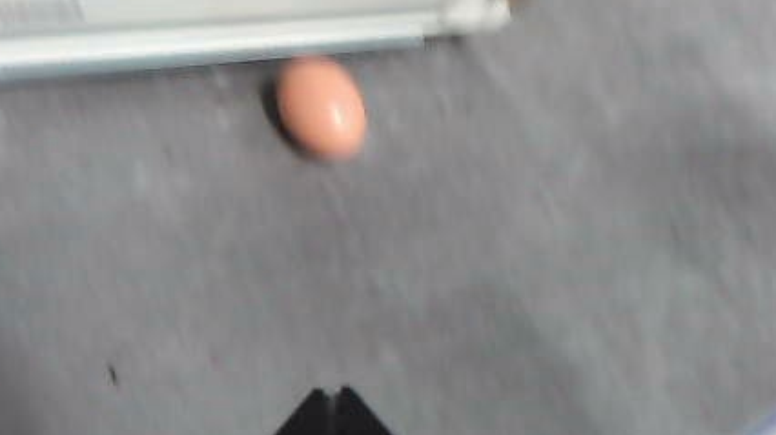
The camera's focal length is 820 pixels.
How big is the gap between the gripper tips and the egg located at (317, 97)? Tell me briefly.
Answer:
The egg located at (317, 97) is 0.322 m away.
